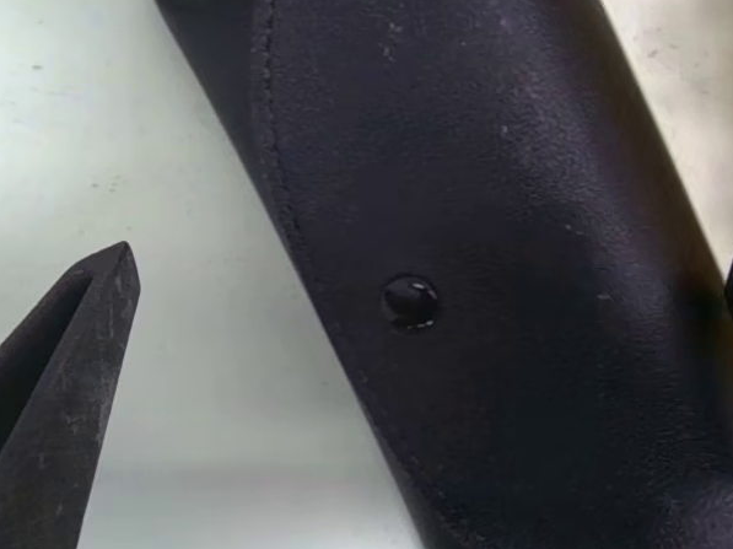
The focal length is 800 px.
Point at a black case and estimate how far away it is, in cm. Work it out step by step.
Location: (382, 9)
Endpoints: (348, 374), (692, 210)
Span in pixels = sqrt((692 - 348)**2 + (374 - 210)**2) = 381 px
Actual span ~ 6.3 cm
Depth = focal length * actual span / span in pixels = 800 * 6.3 / 381 = 13.2 cm
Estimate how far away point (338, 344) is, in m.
0.139
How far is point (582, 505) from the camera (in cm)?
13.0
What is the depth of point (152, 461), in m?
0.171
